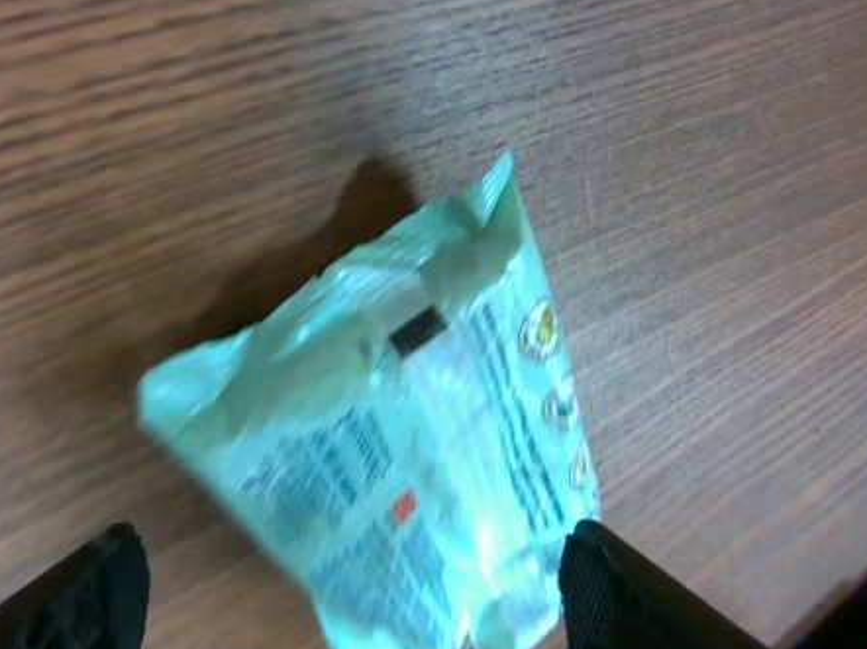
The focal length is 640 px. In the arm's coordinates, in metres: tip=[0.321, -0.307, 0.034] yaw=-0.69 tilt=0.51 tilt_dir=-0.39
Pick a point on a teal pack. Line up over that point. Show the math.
Teal pack: at (371, 424)
Going straight down, the gripper lands at: (300, 493)
Gap right in the image ≈ 0.012 m
Gap up in the image ≈ 0.012 m
Image right, in the arm's axes = (cos(yaw), sin(yaw)) = (cos(-0.69), sin(-0.69)) = (0.771, -0.637)
Image up, in the arm's axes = (-sin(yaw), cos(yaw)) = (0.637, 0.771)
Move = gap right × image right + gap up × image up = 0.012 × (0.771, -0.637) + 0.012 × (0.637, 0.771) = (0.017, 0.002) m
New position = tip + move = (0.321, -0.307) + (0.017, 0.002) = (0.338, -0.305) m
Distance to move = √(0.017² + 0.002²) = 0.017 m
Lined up already (within 0.02 m)? 0.017 < 0.02, so yes
